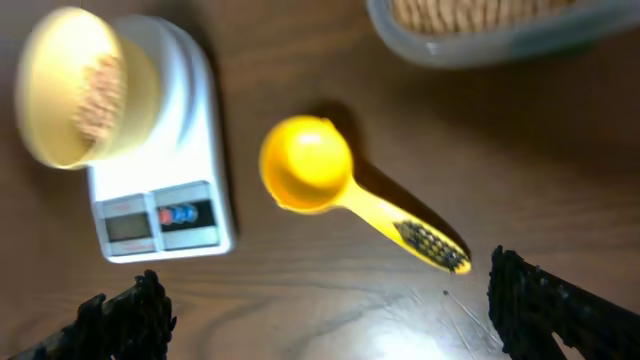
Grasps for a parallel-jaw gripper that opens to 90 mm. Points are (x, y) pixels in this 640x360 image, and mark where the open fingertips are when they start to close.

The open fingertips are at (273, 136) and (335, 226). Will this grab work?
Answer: Yes

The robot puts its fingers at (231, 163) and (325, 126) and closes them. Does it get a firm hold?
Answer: No

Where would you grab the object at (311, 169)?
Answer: [[313, 222], [356, 126]]

